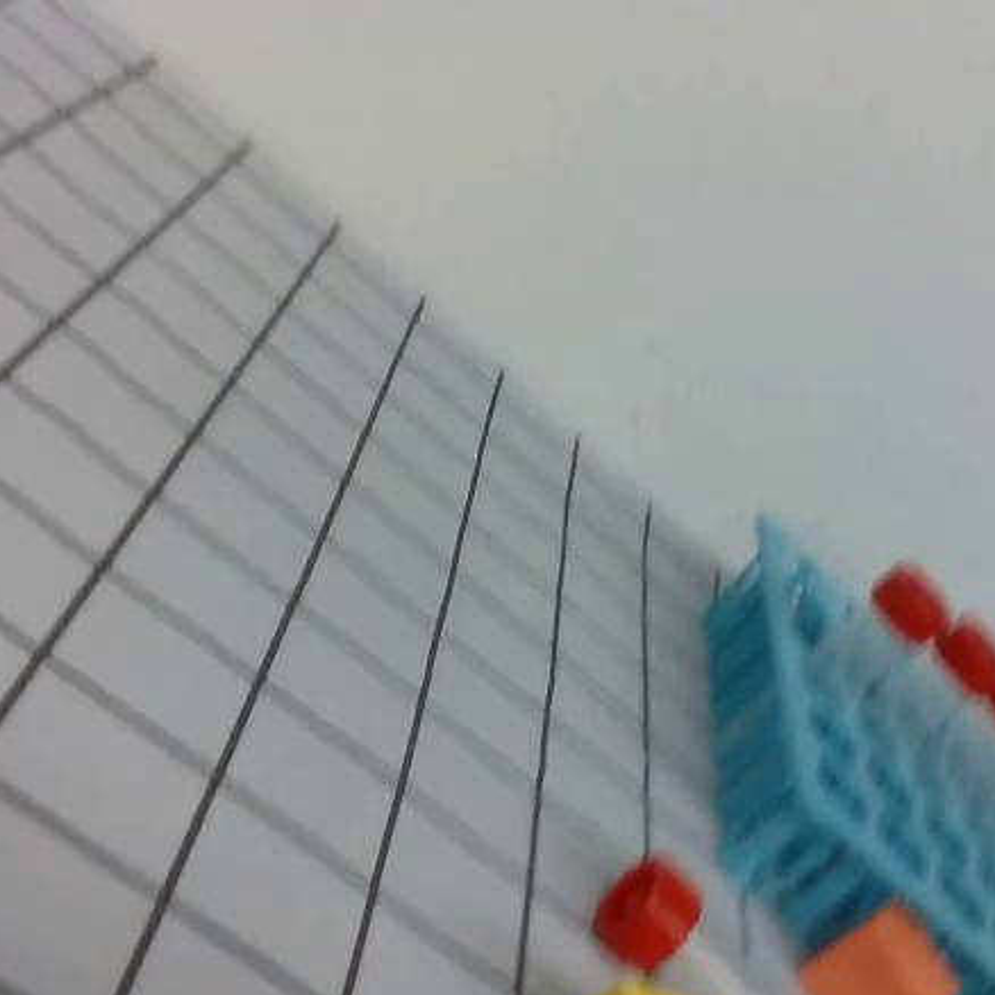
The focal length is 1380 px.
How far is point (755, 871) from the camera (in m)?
0.490
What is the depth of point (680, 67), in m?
0.581
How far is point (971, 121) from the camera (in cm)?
59.8
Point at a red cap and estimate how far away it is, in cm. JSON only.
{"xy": [648, 914], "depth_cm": 39.2}
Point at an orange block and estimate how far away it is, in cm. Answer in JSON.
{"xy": [880, 982], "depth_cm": 47.0}
